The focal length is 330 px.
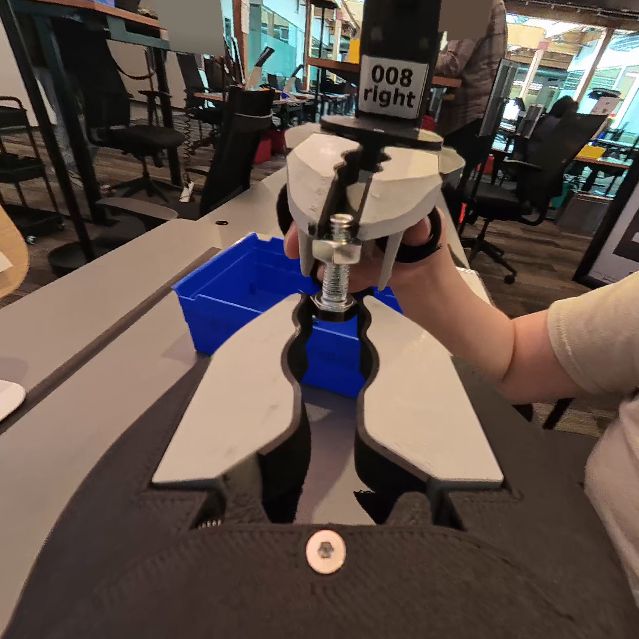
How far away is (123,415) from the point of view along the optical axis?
1.218ft

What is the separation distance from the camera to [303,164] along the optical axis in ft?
0.41

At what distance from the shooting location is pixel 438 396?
0.08 metres

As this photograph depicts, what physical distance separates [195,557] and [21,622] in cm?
2.4

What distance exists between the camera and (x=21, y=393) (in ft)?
1.24

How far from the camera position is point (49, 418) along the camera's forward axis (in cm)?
35.9

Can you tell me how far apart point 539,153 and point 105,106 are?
2.93 m

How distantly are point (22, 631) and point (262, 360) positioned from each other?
6.1 centimetres

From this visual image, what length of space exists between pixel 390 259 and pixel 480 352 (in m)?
0.28

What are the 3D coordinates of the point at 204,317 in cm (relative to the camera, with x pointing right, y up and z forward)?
(-13.7, 0.3, 41.1)

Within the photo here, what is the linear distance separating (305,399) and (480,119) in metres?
2.13

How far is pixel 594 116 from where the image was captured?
1.89m

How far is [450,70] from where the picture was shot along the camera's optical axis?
67.51 inches

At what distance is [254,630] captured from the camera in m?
0.04

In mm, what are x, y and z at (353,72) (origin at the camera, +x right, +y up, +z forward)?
(173, 1183, 1579)

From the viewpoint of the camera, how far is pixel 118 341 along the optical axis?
0.46 m

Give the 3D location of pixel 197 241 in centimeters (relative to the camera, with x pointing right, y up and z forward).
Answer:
(-26.6, 17.5, 75.1)
